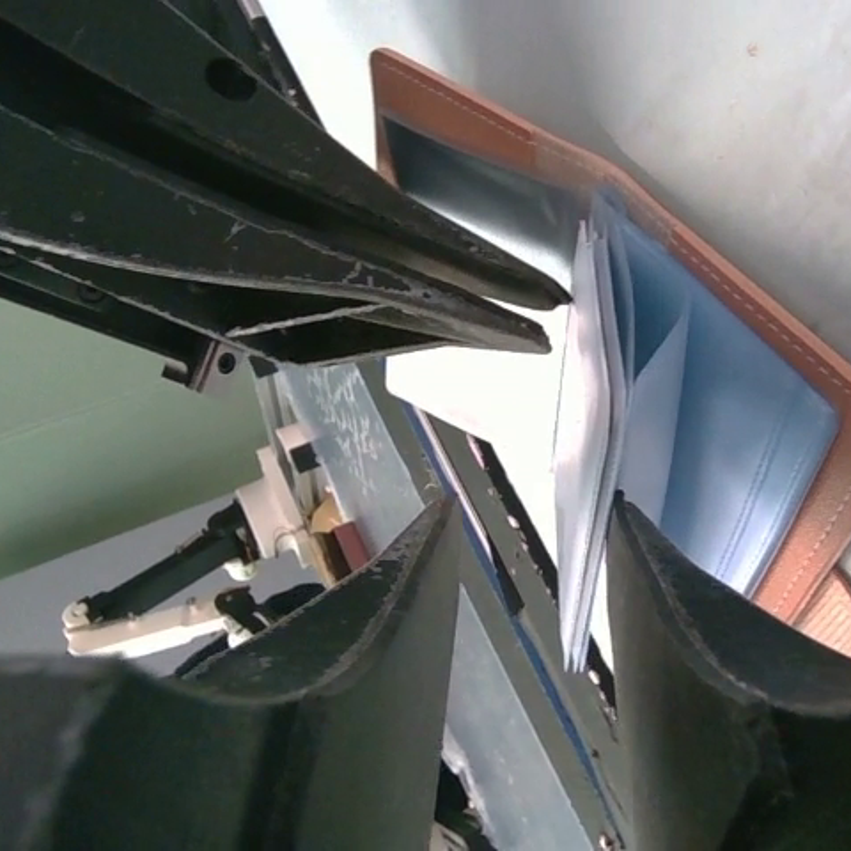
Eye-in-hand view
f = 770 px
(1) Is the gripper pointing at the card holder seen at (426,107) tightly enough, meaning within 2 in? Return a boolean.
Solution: true
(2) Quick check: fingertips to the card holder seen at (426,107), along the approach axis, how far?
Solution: about 0.096 m
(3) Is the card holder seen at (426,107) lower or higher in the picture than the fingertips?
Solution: higher
